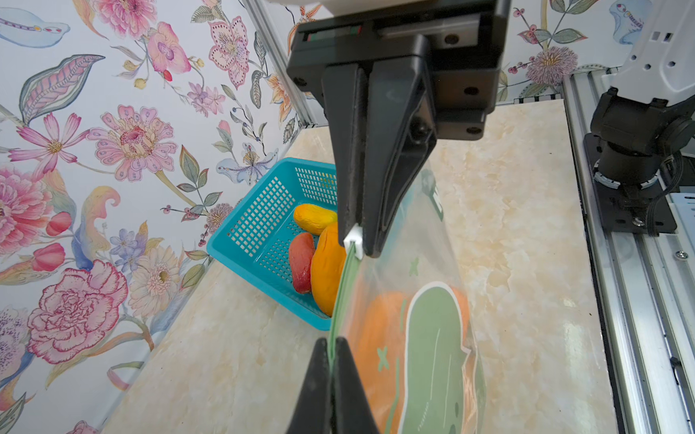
For this image, determine the depth of pixel (583, 351).
(1) 336 mm
(2) 534 mm
(1) 336 mm
If I'm looking through this camera, how far away is pixel (515, 187)?
(1) 91 mm
(2) 496 mm
(3) 160 mm
(4) 282 mm
(2) 496 mm
Distance of pixel (153, 429) from the lens?
(1) 443 mm
(2) 1228 mm
(3) 2045 mm
(4) 738 mm
(1) 443 mm
How far away from the viewer does pixel (98, 268) sit?
(1) 470 mm
(2) 2025 mm
(3) 1244 mm
(4) 765 mm
(1) 470 mm
What's the z-distance of pixel (649, 92) from the camera?
(1) 324 mm
(2) 36 mm
(3) 155 mm
(4) 74 mm
(1) 324 mm
How big is the depth gap between pixel (609, 135) and pixel (405, 183)?
(1) 83 mm
(2) 234 mm
(3) 139 mm
(4) 393 mm
(2) 234 mm
Estimate the true distance between pixel (405, 183) and pixel (649, 92).
(1) 385 mm
(2) 700 mm
(1) 385 mm
